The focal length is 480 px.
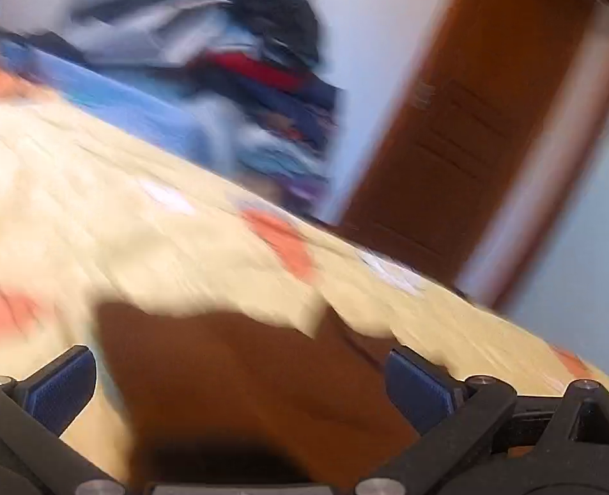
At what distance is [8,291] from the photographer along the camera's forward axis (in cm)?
23.5

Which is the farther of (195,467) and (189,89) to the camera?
(189,89)

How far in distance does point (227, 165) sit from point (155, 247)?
1.574m

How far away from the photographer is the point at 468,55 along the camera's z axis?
230.5 centimetres

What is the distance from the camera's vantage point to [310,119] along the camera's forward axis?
6.764 ft

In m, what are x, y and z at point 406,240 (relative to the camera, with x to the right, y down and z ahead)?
(0.574, -0.040, 2.633)

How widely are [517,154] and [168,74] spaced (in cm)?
195.0

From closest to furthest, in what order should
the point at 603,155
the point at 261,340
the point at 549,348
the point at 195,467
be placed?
1. the point at 195,467
2. the point at 261,340
3. the point at 549,348
4. the point at 603,155

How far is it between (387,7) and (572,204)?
4.552 feet

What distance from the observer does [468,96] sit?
2.384m

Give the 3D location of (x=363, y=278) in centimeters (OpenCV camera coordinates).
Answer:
(7.1, 3.7, 56.5)

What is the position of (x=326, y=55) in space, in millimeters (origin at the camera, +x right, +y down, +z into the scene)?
(128, -954, 2238)

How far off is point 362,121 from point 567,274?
1378 millimetres

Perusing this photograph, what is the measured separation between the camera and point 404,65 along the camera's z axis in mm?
2323

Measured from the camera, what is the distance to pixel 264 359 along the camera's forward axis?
310 millimetres

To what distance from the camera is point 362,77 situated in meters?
2.310

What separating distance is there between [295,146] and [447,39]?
1067mm

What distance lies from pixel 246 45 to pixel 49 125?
1.412 meters

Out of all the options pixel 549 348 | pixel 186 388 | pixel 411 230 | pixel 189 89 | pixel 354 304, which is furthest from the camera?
pixel 411 230

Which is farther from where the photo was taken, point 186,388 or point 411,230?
point 411,230

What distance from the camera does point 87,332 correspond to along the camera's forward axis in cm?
24.5

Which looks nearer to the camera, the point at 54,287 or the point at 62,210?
the point at 54,287

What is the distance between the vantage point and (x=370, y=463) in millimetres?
265
